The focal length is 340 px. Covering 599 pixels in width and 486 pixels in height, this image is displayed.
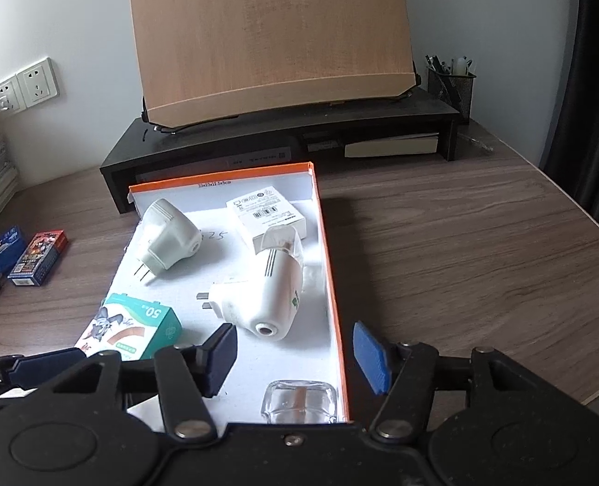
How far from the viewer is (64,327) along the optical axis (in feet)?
0.958

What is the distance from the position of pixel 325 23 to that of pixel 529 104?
0.571 metres

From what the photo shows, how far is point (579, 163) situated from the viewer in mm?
633

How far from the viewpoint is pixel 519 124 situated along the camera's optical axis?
2.229 feet

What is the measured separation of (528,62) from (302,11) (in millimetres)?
554

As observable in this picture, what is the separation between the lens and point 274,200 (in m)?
0.370

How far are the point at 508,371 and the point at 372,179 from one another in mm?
387

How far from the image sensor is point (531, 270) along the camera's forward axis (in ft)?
0.969

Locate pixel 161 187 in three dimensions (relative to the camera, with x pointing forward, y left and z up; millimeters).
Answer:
(395, 168, 68)

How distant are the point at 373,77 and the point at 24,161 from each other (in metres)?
0.708

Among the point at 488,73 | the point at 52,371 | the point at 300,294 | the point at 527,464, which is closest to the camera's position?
the point at 527,464

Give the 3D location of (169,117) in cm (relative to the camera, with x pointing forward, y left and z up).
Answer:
(42.6, 17.7, 17.2)

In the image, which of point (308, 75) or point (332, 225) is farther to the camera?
point (308, 75)

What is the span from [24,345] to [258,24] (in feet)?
1.606

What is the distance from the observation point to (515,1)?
0.486 metres

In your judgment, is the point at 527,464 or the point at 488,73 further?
the point at 488,73

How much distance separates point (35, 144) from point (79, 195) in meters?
0.207

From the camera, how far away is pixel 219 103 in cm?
42.8

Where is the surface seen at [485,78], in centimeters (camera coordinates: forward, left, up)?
(60.1, -39.8, 35.3)

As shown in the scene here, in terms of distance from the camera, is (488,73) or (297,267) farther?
(488,73)

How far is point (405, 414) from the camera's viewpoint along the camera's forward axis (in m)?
0.060

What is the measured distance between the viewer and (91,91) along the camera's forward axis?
511 millimetres

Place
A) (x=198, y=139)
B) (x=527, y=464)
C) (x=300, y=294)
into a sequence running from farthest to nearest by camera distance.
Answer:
1. (x=198, y=139)
2. (x=300, y=294)
3. (x=527, y=464)
